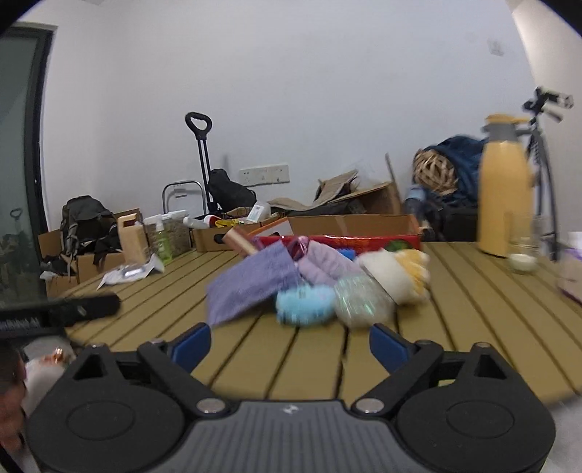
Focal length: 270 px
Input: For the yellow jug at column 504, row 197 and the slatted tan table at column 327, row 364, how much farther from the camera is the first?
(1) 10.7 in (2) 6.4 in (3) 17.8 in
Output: (2)
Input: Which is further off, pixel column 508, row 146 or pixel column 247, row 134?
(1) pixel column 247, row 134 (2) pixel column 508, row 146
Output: (1)
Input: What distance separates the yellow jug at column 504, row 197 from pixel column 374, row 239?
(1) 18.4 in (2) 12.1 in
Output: (2)
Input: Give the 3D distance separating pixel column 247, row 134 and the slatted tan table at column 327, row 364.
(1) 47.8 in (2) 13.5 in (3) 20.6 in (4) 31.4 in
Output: (1)
